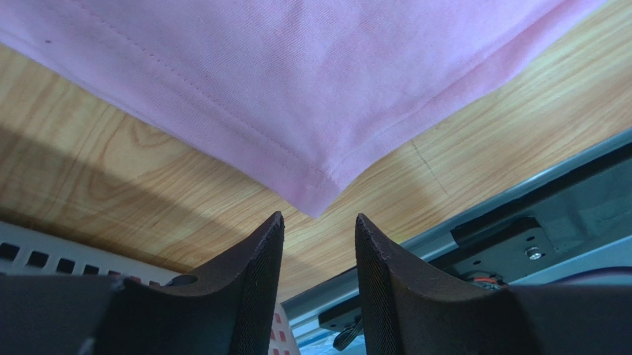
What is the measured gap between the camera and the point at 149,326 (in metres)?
0.039

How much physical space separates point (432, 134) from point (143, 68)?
12.2 cm

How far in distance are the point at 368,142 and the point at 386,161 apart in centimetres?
1.9

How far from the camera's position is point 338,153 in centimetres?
15.0

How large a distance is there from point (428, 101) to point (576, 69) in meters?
0.065

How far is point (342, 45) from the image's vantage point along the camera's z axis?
0.112m

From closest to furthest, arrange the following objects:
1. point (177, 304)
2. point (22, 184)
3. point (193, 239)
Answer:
point (177, 304) < point (22, 184) < point (193, 239)

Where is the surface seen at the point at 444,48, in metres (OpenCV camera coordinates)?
(0.047, -0.048, 0.118)

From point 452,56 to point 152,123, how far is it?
116mm

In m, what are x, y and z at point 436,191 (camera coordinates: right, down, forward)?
(0.070, 0.008, 0.185)

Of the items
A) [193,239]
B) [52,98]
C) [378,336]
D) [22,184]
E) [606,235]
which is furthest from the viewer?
[606,235]

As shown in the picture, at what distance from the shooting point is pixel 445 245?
0.236 meters

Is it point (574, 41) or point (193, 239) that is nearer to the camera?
point (574, 41)

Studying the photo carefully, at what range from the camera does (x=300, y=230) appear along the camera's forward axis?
0.194 m

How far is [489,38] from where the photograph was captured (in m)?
0.116

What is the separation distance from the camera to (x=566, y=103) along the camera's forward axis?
14.9 centimetres

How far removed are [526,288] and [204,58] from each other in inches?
4.31

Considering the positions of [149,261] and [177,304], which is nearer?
[177,304]

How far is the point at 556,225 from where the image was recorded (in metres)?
0.231

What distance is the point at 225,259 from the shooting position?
0.090 m

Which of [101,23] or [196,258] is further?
[196,258]

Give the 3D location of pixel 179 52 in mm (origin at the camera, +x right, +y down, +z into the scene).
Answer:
(-45, -41, 106)

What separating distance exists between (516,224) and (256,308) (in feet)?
0.681
